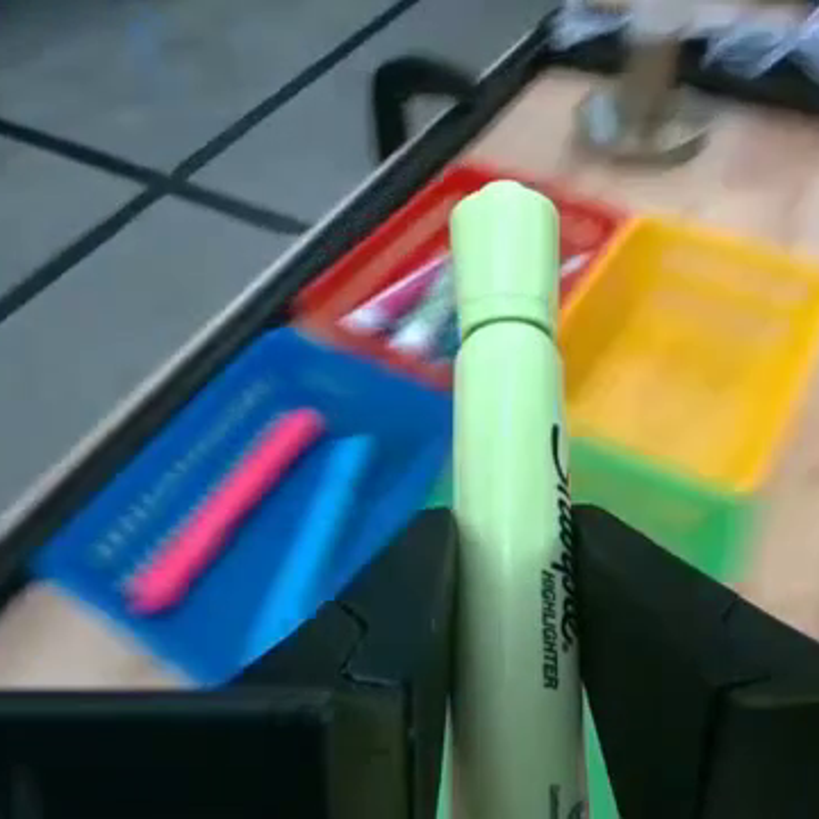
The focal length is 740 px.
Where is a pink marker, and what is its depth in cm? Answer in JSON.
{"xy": [385, 308], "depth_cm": 40.7}
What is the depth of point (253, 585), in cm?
33.6
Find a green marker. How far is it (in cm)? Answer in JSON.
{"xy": [517, 658], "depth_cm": 8.6}
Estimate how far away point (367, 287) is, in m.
0.41
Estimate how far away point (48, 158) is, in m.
2.24
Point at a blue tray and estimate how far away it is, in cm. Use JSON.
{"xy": [290, 374], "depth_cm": 36.8}
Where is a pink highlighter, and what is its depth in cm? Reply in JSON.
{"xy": [162, 581], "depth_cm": 32.4}
